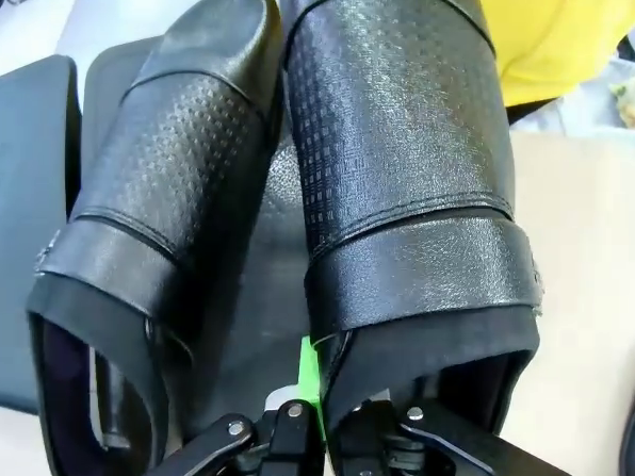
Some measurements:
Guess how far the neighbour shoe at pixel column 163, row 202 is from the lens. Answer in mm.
About 132 millimetres
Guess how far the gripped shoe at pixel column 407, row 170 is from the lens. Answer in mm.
About 97 millimetres
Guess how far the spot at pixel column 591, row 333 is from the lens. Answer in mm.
About 273 millimetres
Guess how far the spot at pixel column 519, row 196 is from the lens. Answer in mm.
About 295 millimetres
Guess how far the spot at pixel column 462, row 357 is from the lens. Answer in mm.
About 81 millimetres
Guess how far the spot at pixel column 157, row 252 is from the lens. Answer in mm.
About 125 millimetres
